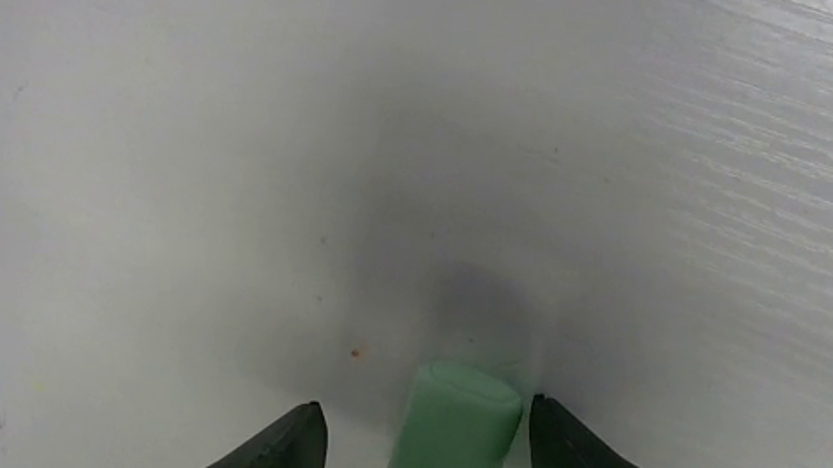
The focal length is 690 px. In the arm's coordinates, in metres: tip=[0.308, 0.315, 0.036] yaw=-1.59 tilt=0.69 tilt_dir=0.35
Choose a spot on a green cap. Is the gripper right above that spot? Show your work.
Green cap: pixel (448, 458)
Where the gripper would land: (427, 416)
Offset right in the picture ≈ 0.006 m
Offset up in the picture ≈ -0.008 m
Picture right, in the arm's axes = (cos(yaw), sin(yaw)) = (cos(-1.59), sin(-1.59)) = (-0.019, -1.000)
Picture up, in the arm's axes = (-sin(yaw), cos(yaw)) = (1.000, -0.019)
Move = offset right × picture right + offset up × picture up = 0.006 × (-0.019, -1.000) + (-0.008) × (1.000, -0.019) = (-0.008, -0.006) m
New position = tip + move = (0.308, 0.315) + (-0.008, -0.006) = (0.300, 0.309) m
Distance to move = √((-0.008)² + (-0.006)²) = 0.010 m
Lined up (within 0.02 m)? 0.010 < 0.02, so yes
